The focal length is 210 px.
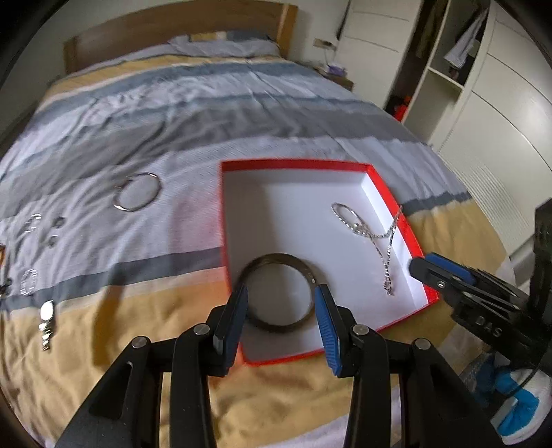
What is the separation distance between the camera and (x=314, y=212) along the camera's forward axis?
0.822 feet

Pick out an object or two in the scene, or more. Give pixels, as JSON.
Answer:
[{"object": "dark gold bangle", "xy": [262, 322]}, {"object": "silver chain", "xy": [383, 237]}, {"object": "watch", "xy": [47, 322]}, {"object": "thin silver hoop", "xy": [137, 191]}]

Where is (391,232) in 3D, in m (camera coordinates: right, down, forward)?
(0.140, -0.004, 0.244)

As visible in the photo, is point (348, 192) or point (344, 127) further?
point (344, 127)

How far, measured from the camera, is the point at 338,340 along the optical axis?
0.069 m

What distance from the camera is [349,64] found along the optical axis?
1303mm

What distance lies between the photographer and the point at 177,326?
15.2 cm

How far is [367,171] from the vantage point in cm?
27.6

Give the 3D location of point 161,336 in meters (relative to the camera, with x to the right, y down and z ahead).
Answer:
(-0.099, 0.085, 0.143)

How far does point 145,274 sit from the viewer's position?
0.559ft

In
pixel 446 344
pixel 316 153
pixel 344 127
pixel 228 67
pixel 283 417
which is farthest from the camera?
pixel 228 67

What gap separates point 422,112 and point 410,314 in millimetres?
1613

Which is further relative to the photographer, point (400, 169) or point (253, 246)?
point (400, 169)

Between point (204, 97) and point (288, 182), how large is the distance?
0.389 meters

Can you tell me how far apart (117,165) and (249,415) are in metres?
0.362

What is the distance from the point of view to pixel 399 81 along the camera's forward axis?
1027 millimetres

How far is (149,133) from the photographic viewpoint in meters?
0.306

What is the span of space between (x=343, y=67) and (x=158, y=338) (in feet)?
6.802
